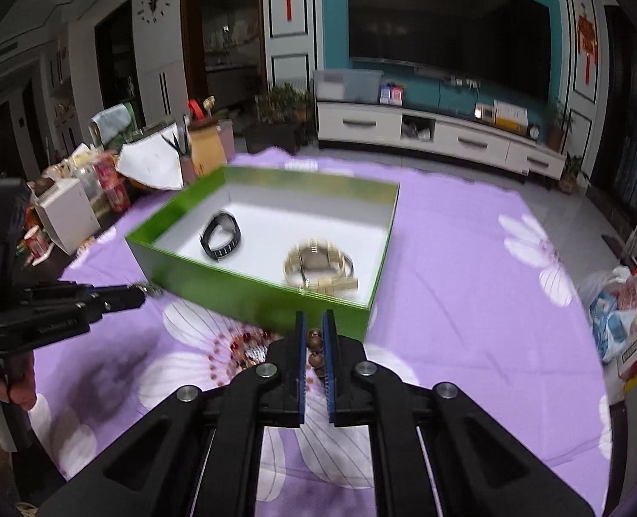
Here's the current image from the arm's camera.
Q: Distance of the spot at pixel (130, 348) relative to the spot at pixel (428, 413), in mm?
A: about 283 mm
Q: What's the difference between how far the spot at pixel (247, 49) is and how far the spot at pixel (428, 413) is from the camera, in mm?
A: about 2884 mm
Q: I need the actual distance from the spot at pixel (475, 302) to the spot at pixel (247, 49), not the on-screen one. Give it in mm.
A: about 4393 mm
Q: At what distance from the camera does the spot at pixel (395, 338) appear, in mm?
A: about 231 mm
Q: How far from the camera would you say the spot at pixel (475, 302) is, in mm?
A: about 255 mm
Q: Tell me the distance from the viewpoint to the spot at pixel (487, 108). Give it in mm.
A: about 1466 mm
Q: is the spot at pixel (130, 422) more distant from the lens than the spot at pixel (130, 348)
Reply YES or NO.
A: NO
